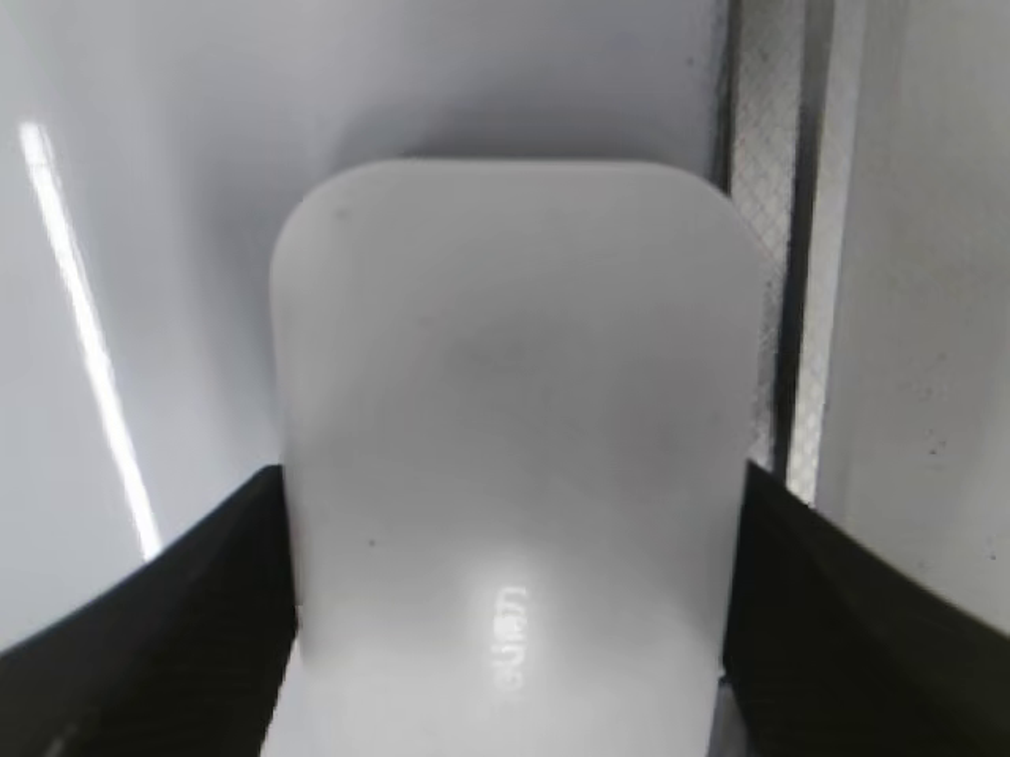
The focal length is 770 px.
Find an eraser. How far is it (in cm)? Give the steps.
Pixel: (505, 393)
Edge pixels: (284, 458), (745, 458)
Span in pixels = 745 - 284 = 461 px
True span ≈ 6.0 cm
Distance from the camera = focal length * true span / span in pixels = 770 * 6.0 / 461 = 10.0 cm
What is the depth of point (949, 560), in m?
0.157
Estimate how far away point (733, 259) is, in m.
0.095
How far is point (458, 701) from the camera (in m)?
0.111
